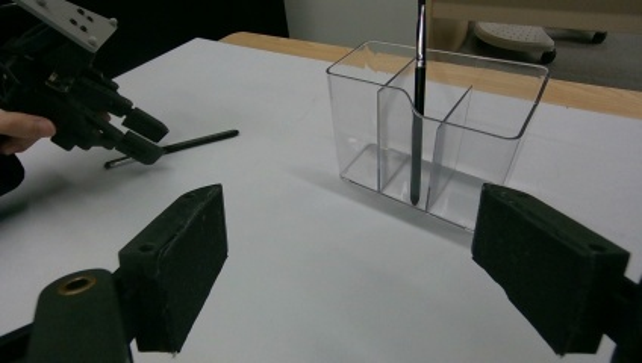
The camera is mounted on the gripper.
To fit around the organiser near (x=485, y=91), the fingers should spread 12.4 cm.
